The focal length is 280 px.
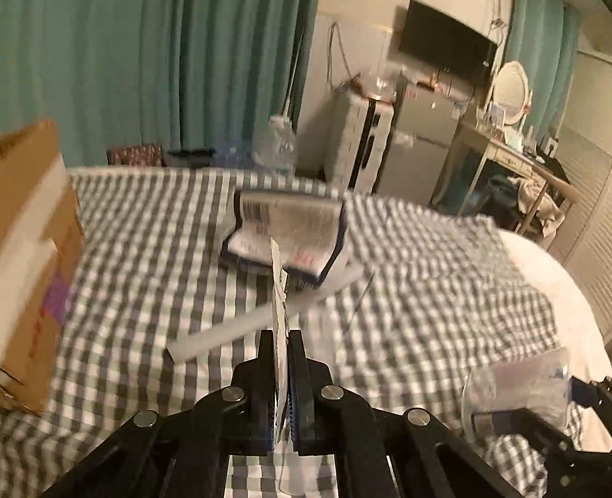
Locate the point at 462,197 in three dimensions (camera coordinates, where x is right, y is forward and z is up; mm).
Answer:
(1077, 1694, 365)

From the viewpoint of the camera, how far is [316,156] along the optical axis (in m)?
1.896

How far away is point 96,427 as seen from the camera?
0.125 m

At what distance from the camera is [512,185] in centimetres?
126.6

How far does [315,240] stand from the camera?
0.236m

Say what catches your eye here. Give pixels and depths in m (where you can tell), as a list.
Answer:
- dark label (277, 292)
- navy-and-white pouch (289, 238): 0.248 m
- white tube (261, 320): 0.219 m

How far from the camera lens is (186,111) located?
5.440 ft

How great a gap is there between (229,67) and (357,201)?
66.99 inches

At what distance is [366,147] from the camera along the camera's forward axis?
57.73 inches

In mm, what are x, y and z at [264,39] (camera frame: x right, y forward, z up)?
(-223, 1407, 1334)

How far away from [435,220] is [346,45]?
1594mm

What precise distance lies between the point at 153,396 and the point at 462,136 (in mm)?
2114

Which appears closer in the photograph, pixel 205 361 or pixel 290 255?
pixel 205 361

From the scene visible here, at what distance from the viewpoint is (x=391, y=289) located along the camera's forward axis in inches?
11.06

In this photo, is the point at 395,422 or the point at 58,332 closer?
the point at 395,422

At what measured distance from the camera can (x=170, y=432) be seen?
5.6cm

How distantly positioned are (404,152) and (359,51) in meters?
0.727

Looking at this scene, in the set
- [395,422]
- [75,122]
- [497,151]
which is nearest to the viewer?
[395,422]
